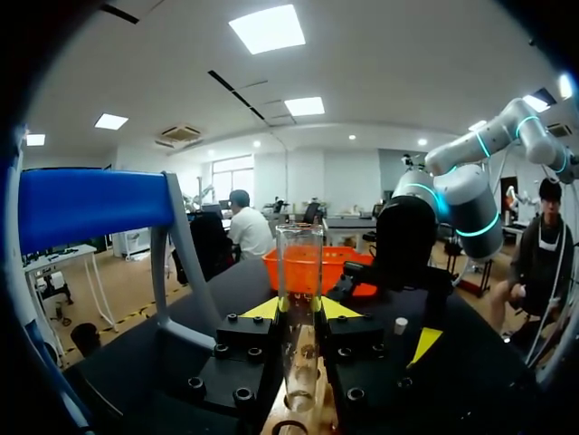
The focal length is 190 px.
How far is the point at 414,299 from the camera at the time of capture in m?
0.375

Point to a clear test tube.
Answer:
(300, 273)

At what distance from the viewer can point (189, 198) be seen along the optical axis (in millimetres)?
2418

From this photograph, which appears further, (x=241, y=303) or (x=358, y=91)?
(x=358, y=91)

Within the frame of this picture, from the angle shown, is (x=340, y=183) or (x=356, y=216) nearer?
(x=356, y=216)

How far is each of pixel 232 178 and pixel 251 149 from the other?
1.059 metres

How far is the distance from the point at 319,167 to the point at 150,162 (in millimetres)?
4510

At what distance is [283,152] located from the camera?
199.67 inches

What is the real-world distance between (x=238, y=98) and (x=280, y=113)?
36.96 inches

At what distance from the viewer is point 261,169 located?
17.046ft

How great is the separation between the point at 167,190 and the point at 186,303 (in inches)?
11.56

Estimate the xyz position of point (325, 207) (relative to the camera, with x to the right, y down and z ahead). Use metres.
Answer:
(0.620, -0.471, 4.509)

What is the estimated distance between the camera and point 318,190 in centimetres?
509.5

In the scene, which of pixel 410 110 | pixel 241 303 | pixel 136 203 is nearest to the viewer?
pixel 136 203

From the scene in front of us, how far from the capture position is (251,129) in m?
3.705

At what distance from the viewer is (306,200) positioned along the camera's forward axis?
16.911 ft

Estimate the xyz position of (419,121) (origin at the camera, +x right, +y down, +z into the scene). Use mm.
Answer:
(2400, -2099, 2860)

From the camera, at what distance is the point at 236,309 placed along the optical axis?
370 millimetres
